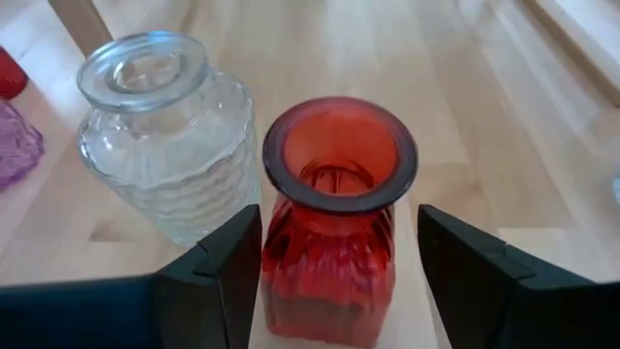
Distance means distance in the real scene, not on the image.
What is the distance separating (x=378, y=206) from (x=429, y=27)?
0.992 feet

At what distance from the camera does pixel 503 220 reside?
0.184 meters

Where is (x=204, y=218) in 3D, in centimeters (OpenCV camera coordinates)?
(-4.8, 2.1, 14.6)

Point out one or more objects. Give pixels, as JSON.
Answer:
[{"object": "red vase", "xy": [334, 232]}]

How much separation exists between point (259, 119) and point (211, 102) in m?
0.113

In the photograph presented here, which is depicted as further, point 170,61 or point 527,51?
point 527,51

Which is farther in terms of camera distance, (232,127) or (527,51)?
(527,51)

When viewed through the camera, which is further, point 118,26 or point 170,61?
point 118,26

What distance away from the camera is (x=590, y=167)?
206mm

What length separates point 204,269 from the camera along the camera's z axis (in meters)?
0.063

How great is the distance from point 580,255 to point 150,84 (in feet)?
0.751

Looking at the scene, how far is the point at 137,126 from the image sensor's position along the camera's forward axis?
0.116 metres

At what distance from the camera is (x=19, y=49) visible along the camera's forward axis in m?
0.304

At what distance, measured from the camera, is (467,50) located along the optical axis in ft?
0.952

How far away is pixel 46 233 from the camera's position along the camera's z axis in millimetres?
183

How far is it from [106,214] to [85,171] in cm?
4.4

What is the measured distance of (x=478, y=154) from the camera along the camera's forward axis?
21.5cm

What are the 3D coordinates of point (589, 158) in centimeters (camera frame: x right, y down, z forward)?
(19.1, -0.9, 21.0)
